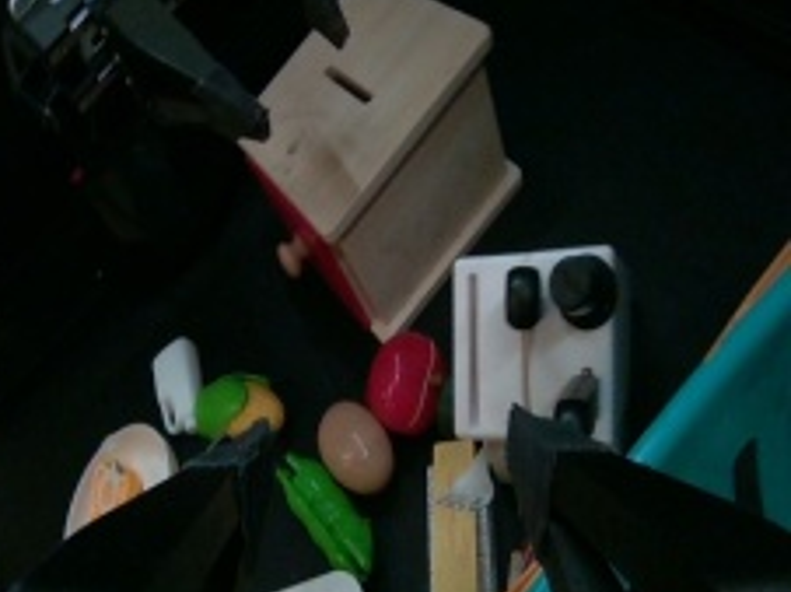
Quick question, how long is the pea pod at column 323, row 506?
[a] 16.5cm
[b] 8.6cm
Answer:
[b]
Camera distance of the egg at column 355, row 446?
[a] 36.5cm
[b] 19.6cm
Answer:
[a]
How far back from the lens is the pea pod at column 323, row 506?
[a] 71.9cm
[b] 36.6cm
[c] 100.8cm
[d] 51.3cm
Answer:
[b]
